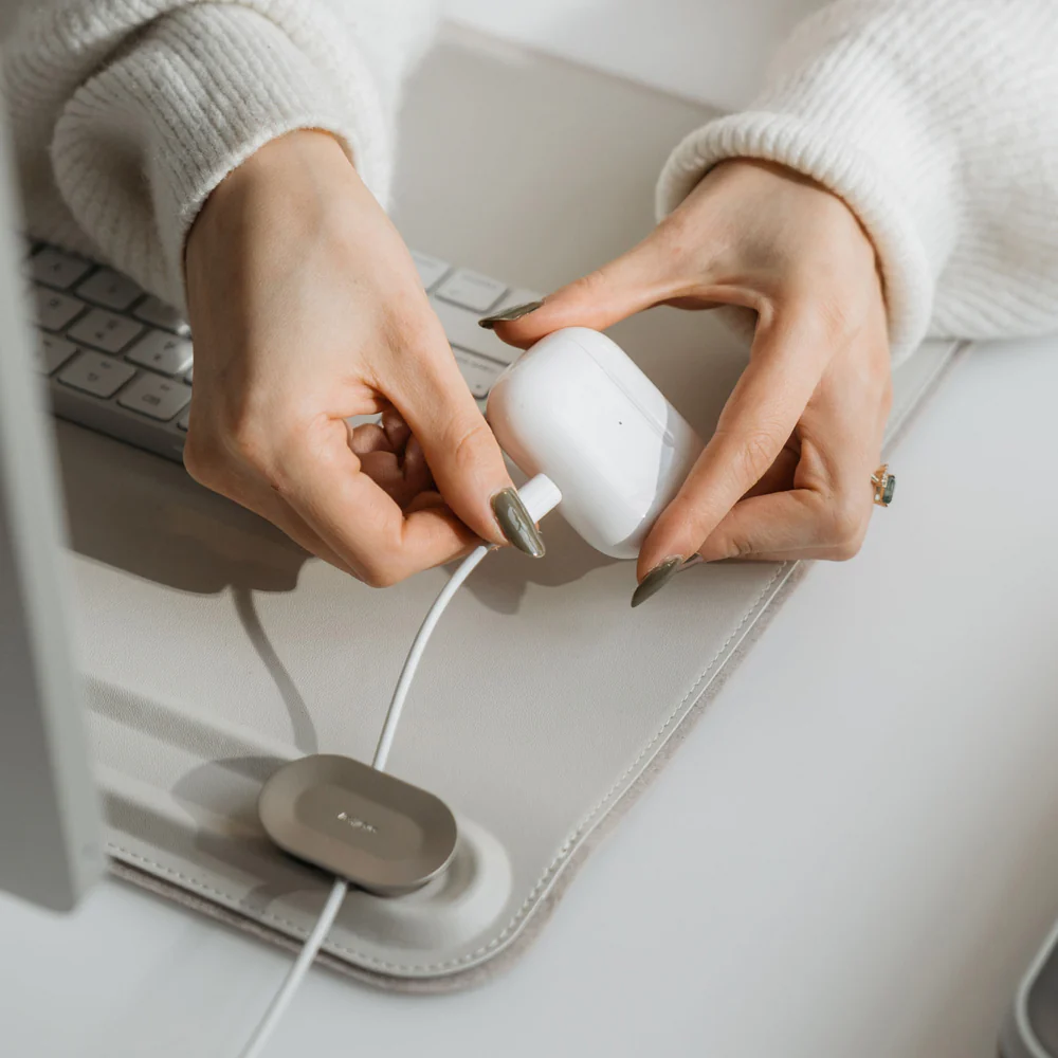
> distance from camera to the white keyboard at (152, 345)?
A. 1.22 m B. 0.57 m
B
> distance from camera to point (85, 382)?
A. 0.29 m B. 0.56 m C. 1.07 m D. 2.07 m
B
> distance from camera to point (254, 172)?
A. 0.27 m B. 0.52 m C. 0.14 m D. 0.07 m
B
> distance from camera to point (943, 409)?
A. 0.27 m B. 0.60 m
B
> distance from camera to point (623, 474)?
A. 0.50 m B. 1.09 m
A
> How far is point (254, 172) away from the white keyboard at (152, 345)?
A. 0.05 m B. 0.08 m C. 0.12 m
B
